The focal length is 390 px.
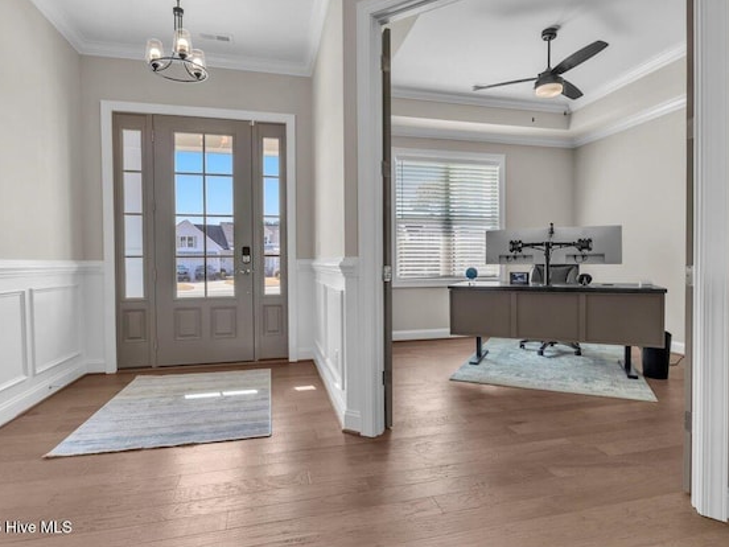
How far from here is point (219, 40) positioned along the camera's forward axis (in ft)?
12.2

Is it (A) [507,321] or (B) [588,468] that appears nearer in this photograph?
(B) [588,468]

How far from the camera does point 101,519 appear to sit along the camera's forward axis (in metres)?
1.64

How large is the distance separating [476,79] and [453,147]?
103 cm

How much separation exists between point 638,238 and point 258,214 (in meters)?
4.56

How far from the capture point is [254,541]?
148 centimetres

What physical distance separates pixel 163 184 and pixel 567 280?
4461 mm

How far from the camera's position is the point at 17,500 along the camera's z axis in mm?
1786

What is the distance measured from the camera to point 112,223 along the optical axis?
384 centimetres

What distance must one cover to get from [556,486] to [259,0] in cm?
385

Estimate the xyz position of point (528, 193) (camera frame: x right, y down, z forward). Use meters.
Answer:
(2.45, -1.19, 5.74)

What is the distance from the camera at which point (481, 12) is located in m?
3.28

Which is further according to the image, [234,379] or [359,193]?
[234,379]

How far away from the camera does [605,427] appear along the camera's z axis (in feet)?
8.07

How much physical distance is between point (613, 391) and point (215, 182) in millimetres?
4121

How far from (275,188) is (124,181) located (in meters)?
1.44

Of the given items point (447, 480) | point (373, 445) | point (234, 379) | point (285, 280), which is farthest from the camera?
point (285, 280)

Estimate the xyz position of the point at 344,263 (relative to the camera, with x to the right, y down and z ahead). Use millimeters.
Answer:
(-122, -62, 2400)

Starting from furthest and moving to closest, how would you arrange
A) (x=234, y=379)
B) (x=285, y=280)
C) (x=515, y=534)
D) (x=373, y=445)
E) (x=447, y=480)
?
1. (x=285, y=280)
2. (x=234, y=379)
3. (x=373, y=445)
4. (x=447, y=480)
5. (x=515, y=534)

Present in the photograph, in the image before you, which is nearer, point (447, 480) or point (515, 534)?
point (515, 534)

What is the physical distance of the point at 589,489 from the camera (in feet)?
5.85

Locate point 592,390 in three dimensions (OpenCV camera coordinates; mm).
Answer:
(1867, 955, 3164)

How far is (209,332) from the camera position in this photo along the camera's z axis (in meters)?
4.10
